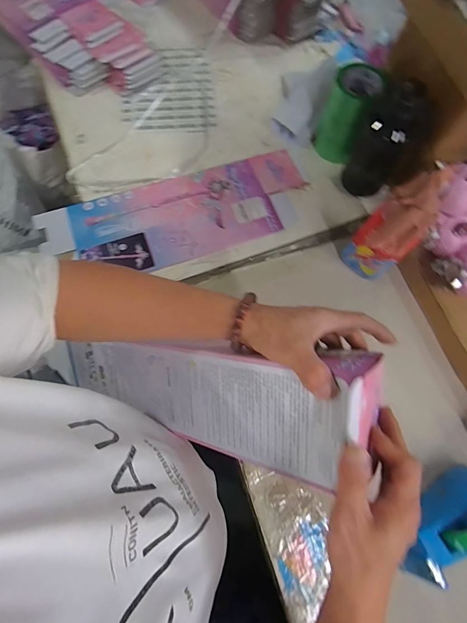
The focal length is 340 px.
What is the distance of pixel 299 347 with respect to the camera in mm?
287

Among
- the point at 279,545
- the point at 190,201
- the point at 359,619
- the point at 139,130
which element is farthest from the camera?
the point at 139,130

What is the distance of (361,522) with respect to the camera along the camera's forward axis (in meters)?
0.247

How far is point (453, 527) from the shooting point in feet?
1.603

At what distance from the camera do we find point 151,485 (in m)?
0.296

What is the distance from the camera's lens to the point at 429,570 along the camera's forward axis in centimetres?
45.9

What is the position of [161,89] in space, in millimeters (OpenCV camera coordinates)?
(-182, -561, 861)

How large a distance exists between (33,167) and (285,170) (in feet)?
2.324

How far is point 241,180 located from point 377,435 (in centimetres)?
63.3

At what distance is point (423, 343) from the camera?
2.250 feet

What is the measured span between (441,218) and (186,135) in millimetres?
587

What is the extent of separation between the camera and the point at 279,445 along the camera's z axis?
0.320m

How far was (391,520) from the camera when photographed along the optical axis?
0.247 meters

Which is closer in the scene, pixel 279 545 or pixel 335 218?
pixel 279 545

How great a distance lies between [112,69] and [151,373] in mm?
826

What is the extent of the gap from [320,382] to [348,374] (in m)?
0.024

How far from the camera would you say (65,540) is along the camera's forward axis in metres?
0.196

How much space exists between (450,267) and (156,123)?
0.740m

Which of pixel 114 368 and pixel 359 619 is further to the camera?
pixel 114 368

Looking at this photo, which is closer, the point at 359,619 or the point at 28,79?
the point at 359,619

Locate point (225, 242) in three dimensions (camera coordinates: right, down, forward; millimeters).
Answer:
(-16, -142, 707)

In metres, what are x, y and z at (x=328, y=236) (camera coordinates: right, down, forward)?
(0.207, -0.162, 0.737)

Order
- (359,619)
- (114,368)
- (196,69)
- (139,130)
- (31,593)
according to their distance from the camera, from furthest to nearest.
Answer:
(196,69), (139,130), (114,368), (359,619), (31,593)
